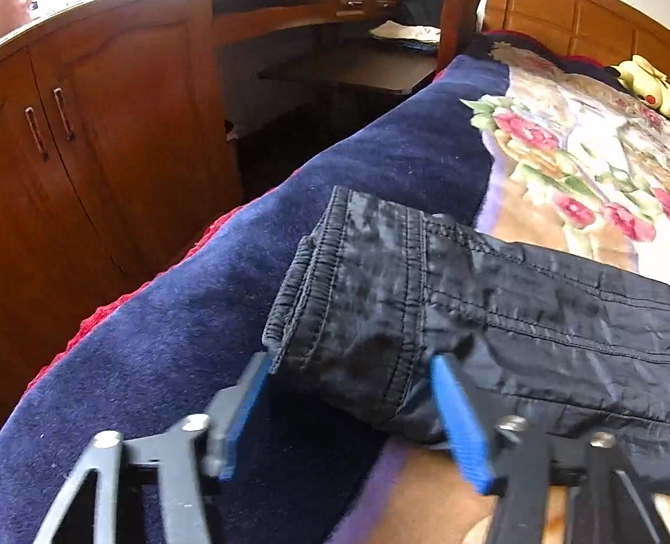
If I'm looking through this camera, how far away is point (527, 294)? 14.1 centimeters
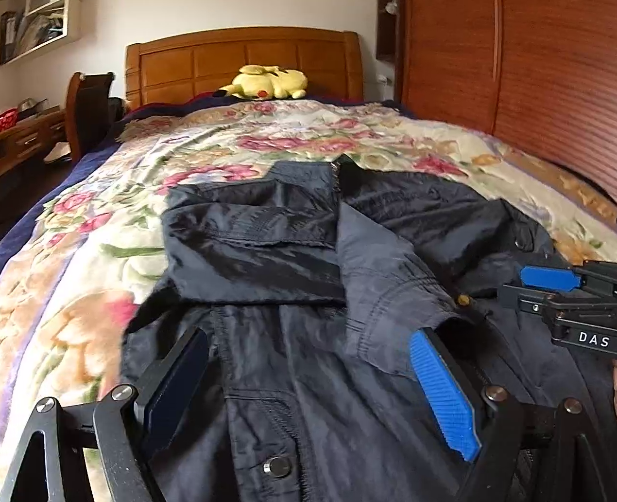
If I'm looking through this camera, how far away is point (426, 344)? 9.7 centimeters
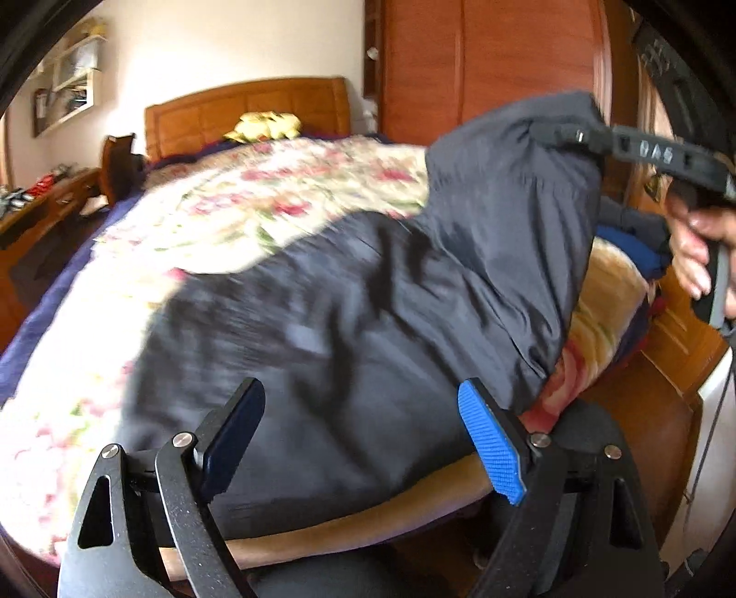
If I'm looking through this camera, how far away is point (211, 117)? 130.2 centimeters
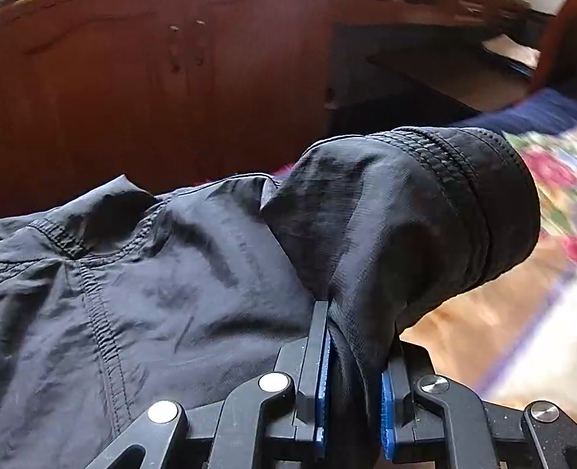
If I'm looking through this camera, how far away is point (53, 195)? 75.9 centimeters
